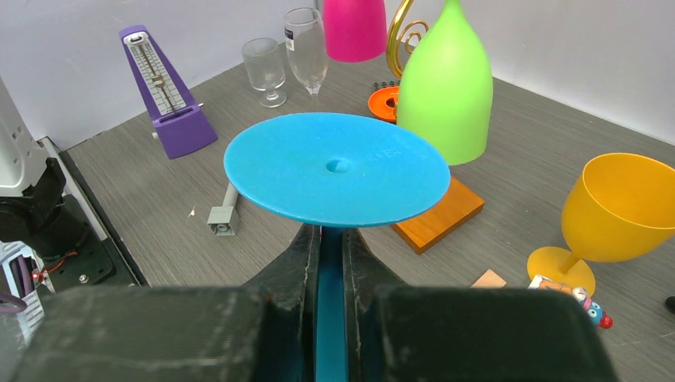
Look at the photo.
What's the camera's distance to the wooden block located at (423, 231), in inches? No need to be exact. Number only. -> 18
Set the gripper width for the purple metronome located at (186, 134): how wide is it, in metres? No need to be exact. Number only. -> 0.07
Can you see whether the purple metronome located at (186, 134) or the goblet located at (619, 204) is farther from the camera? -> purple metronome
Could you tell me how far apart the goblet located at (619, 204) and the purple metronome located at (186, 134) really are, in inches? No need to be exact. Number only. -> 24
